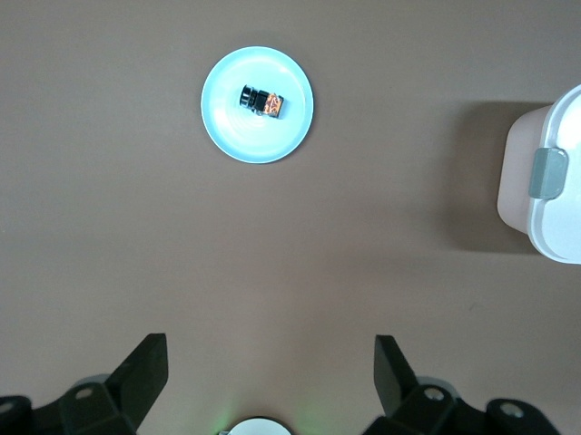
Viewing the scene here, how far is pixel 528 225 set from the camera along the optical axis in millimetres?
473

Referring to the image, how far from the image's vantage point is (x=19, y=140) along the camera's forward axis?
2.025ft

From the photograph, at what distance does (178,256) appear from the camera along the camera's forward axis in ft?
2.122

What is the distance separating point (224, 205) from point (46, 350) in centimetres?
47.1

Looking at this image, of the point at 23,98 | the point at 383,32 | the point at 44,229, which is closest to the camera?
the point at 383,32

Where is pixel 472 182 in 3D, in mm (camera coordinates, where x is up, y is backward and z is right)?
(67, -603, 309)

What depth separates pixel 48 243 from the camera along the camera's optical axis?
2.136ft

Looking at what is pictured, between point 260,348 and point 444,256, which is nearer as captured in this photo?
point 444,256

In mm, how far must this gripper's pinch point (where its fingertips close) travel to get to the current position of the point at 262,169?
475

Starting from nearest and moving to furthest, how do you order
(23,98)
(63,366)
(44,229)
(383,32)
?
(383,32) → (23,98) → (44,229) → (63,366)

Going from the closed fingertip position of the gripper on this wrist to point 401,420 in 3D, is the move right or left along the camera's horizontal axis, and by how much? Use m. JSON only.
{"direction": "right", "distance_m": 0.038}

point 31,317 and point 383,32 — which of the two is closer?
point 383,32

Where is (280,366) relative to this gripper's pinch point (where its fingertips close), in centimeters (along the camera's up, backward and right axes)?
(-22.0, -51.7, -1.4)

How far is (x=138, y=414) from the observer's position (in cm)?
12.4

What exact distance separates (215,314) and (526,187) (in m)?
0.557

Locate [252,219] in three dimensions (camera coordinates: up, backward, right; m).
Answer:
(0.003, -0.629, -0.072)

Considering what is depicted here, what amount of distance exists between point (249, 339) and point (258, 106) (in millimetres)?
426

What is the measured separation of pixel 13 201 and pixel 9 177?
4.5 centimetres

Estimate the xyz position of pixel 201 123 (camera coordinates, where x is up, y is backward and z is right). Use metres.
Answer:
(0.168, -0.602, -0.157)

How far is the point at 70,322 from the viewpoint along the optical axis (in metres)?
0.680

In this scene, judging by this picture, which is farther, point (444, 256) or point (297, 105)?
point (444, 256)

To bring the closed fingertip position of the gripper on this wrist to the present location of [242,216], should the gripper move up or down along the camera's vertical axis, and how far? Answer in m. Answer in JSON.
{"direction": "up", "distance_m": 0.072}

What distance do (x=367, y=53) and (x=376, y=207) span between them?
0.256 meters

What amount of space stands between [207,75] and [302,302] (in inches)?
17.02

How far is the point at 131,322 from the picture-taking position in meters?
0.675

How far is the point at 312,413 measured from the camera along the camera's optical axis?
27.49 inches

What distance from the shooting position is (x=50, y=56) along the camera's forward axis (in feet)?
1.934
